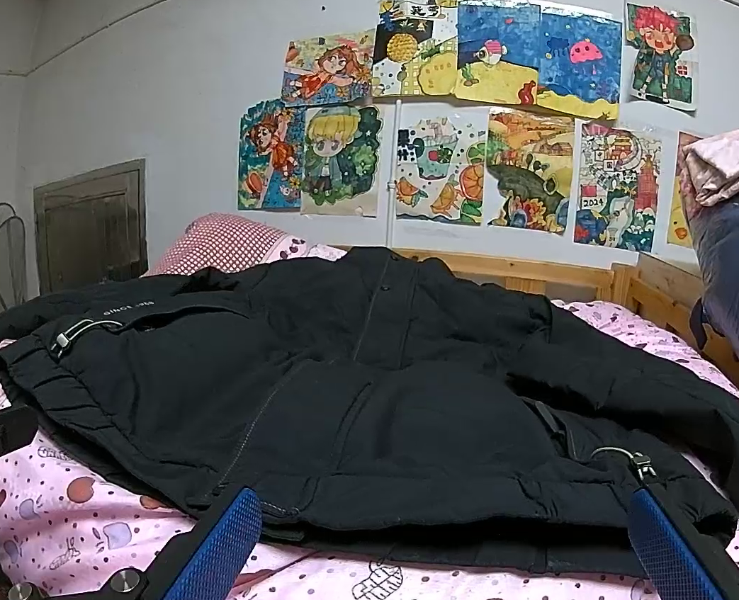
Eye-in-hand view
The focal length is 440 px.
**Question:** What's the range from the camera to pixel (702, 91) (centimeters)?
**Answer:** 91.9

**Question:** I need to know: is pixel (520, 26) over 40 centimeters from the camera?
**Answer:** yep

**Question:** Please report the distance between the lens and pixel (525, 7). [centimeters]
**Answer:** 104.5

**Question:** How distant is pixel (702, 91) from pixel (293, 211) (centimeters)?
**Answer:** 134.4

